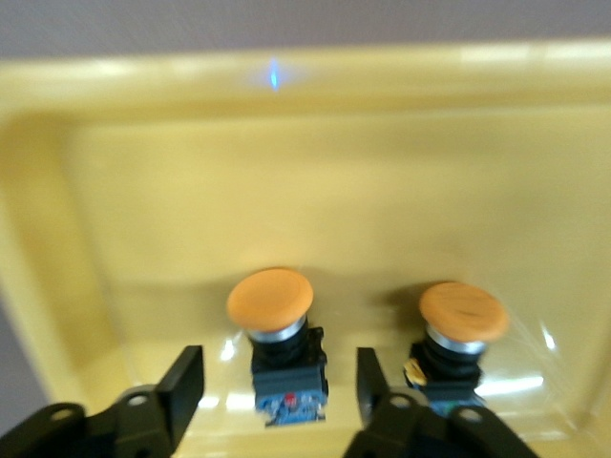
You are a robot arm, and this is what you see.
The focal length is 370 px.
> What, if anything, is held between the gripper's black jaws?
The gripper isn't clearly holding anything.
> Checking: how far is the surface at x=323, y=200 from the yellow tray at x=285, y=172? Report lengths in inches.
about 0.9 inches
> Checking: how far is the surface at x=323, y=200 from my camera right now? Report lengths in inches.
about 6.7 inches
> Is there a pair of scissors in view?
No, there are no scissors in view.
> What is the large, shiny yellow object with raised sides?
A yellow tray
